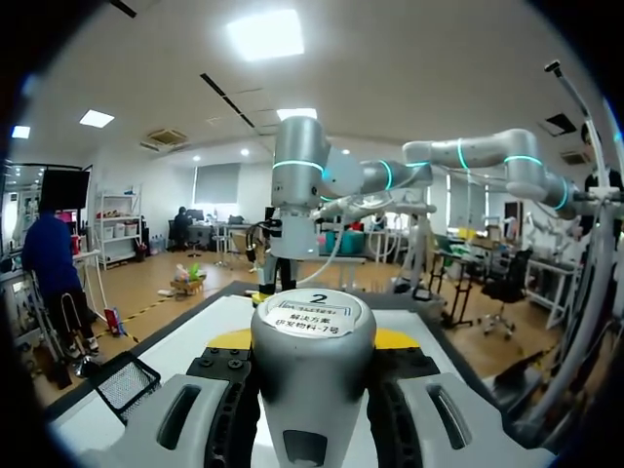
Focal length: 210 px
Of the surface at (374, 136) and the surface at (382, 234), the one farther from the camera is the surface at (382, 234).
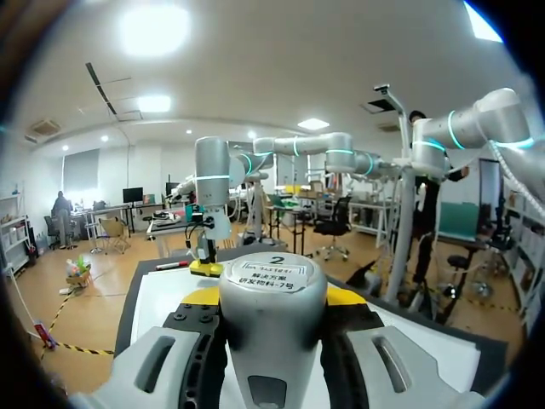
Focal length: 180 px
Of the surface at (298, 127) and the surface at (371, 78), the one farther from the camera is the surface at (298, 127).
